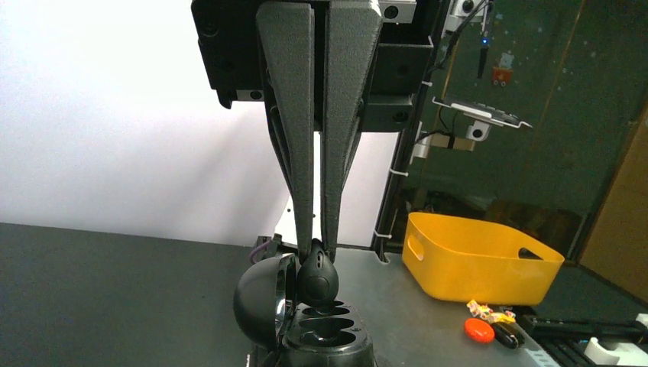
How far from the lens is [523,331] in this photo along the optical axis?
595 mm

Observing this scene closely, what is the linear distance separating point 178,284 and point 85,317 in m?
0.134

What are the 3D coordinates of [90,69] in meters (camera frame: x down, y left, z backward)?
(-0.214, 0.431, -0.601)

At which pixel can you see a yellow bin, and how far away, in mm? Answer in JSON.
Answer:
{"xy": [477, 260], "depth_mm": 607}

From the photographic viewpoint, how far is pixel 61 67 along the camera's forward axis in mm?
593

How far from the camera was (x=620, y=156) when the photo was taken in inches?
107.57

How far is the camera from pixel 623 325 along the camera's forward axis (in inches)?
25.01

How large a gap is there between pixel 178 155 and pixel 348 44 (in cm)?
63.5

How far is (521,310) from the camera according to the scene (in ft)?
2.220

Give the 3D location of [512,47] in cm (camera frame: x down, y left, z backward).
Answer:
(-99.8, -133.8, -237.4)

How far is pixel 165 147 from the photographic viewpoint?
2.161 feet

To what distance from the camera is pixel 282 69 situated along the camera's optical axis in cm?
11.2

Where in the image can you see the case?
[328,340]

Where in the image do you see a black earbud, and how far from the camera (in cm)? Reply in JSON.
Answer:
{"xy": [318, 279], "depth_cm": 11.6}

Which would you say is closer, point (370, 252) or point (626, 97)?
point (370, 252)

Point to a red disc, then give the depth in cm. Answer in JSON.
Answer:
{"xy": [480, 330], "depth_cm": 55.1}

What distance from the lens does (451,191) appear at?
8.740 ft

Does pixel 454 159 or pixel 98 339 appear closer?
pixel 98 339

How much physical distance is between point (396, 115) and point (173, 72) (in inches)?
23.30

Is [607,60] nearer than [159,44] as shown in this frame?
No

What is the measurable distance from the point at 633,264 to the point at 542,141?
113.8 centimetres
